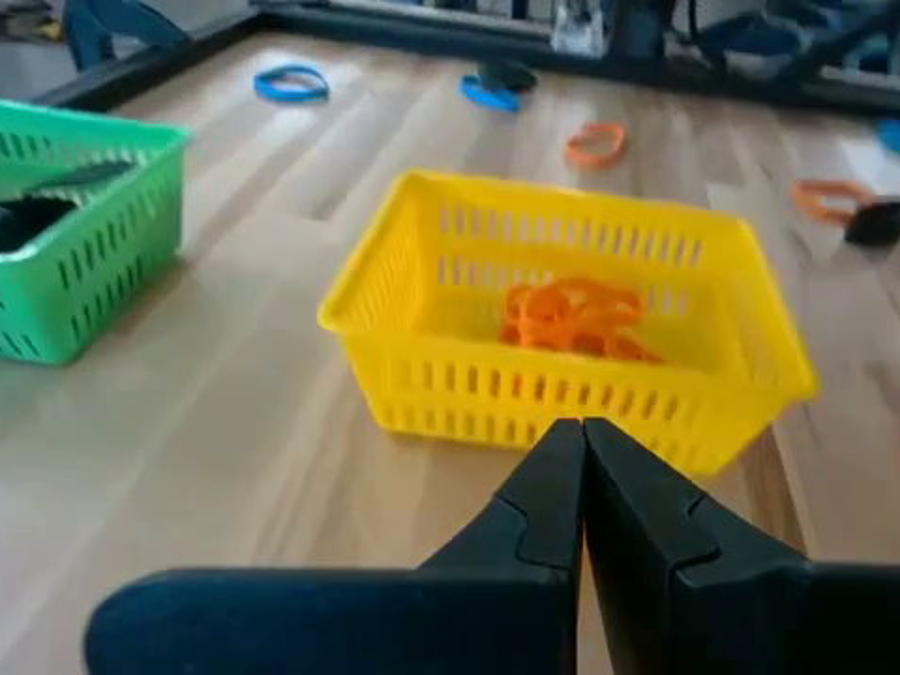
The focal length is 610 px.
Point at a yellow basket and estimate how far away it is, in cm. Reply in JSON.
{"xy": [471, 235], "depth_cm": 27.0}
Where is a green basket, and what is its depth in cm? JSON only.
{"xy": [25, 302], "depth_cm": 19.8}
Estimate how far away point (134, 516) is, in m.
0.185
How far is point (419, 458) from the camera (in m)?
0.214
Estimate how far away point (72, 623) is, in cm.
16.0
